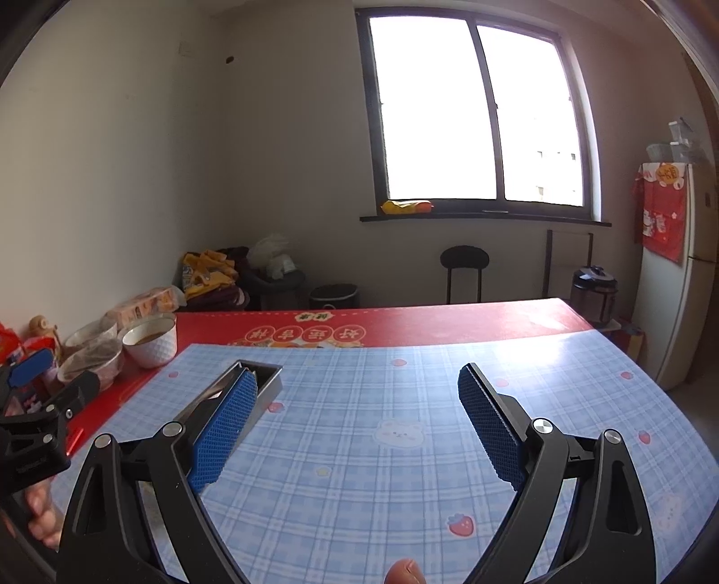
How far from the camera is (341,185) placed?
131.1cm

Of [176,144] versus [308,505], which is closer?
[308,505]

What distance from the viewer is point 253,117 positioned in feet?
4.020

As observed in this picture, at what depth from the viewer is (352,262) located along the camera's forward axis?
1.418m

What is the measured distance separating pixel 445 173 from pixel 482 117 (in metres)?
0.440

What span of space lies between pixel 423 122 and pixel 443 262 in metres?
0.786

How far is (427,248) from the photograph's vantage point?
1352mm

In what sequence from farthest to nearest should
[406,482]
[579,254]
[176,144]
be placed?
[579,254], [176,144], [406,482]

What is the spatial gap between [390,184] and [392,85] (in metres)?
0.605

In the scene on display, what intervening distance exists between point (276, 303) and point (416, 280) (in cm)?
72.1

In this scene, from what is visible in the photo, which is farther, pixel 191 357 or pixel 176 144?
pixel 176 144

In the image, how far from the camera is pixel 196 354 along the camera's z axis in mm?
551

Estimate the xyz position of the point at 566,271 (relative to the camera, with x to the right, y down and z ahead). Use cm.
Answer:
(124.2, -16.1, 127.1)

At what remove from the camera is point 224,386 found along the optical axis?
0.088 m

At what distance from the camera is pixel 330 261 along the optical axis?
142.8 centimetres

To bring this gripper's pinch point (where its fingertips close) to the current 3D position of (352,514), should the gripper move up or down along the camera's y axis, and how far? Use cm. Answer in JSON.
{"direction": "down", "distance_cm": 17.8}

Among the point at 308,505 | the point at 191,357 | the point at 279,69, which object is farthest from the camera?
the point at 279,69

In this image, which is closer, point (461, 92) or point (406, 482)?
point (406, 482)

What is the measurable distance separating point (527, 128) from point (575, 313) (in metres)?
1.298

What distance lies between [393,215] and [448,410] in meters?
1.117

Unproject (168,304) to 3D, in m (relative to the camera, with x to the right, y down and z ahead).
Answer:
(-0.651, 0.020, 0.817)

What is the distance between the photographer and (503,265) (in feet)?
4.347

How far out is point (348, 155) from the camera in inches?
49.68

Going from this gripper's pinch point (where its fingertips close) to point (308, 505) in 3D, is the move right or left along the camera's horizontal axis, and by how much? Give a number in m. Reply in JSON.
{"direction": "left", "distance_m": 0.048}

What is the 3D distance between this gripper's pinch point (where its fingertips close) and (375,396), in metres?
0.293

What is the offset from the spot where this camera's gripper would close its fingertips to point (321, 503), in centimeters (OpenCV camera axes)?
(-3.5, 17.6, 10.0)

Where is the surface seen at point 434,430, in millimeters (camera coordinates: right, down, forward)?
(103, 169, 318)
